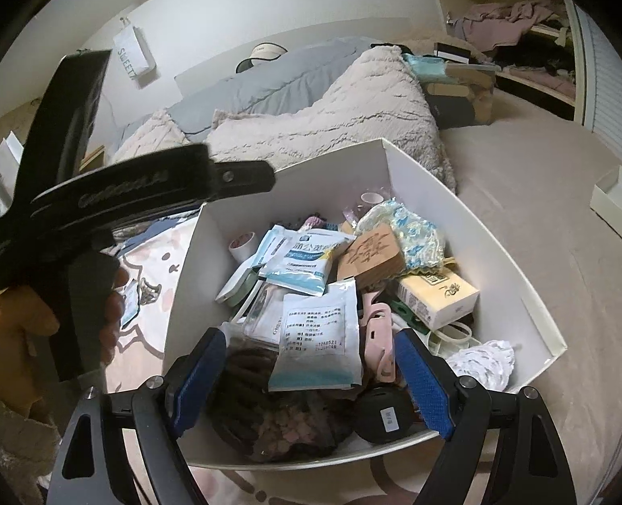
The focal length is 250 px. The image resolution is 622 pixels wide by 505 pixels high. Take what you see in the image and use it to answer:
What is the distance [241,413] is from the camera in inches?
5.91

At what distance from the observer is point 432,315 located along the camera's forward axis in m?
0.170

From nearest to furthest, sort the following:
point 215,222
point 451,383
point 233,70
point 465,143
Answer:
point 451,383
point 215,222
point 465,143
point 233,70

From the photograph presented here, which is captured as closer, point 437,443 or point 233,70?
point 437,443

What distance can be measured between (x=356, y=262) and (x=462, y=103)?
616 millimetres

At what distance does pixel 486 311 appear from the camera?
0.547 feet

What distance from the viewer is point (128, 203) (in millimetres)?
68

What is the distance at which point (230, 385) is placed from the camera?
159 millimetres

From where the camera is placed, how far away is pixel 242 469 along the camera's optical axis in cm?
9.0

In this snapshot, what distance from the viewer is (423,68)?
1.438 ft

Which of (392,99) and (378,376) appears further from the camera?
(392,99)

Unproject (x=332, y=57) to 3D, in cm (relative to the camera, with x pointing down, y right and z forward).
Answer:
(-67.0, 7.2, 65.4)

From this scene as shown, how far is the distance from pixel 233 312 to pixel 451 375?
0.259 meters

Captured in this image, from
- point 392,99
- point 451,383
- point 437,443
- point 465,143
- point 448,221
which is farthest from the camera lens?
point 465,143

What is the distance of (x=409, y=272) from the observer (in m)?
0.207

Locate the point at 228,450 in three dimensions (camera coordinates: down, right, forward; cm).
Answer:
(17.4, -7.4, 15.8)

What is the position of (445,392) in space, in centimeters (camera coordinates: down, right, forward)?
(4.6, 4.5, 6.5)

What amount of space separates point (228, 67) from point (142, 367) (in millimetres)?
1186

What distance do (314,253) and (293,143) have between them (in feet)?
0.942

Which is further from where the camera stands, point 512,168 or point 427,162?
point 512,168

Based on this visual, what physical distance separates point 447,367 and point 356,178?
0.943 feet

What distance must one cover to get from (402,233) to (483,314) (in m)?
0.116

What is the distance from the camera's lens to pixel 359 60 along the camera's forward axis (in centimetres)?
45.2
